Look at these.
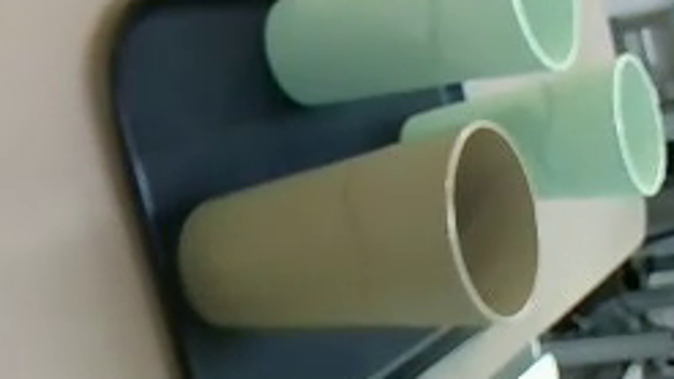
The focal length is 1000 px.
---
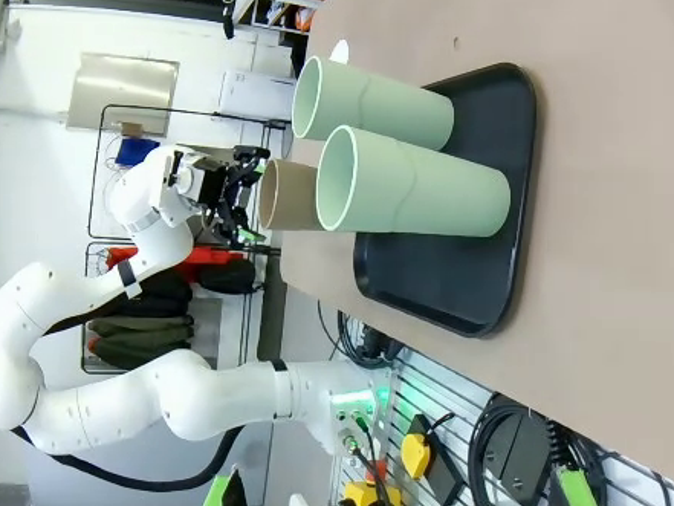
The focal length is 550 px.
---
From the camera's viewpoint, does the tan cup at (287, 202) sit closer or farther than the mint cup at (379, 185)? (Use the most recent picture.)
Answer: farther
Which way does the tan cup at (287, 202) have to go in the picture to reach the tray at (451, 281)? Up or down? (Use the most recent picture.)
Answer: down
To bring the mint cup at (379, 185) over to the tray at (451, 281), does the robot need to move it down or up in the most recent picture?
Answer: down
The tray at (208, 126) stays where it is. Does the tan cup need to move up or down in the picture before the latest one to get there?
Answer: up
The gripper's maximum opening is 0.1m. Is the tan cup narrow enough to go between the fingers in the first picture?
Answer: yes
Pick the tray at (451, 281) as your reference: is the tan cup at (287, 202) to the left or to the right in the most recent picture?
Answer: left
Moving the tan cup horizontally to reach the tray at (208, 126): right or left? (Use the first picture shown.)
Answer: left
